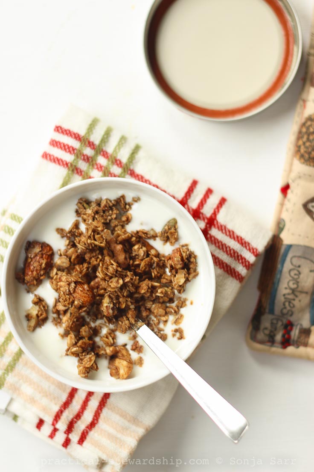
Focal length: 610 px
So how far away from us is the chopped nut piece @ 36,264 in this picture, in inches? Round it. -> I'd say 14 inches.
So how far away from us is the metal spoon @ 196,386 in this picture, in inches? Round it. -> I'd say 13 inches.
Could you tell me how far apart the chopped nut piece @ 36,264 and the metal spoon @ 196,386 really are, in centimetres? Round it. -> Best guess: 11 centimetres.
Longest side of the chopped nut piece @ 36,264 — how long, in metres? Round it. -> It's about 0.03 metres long.
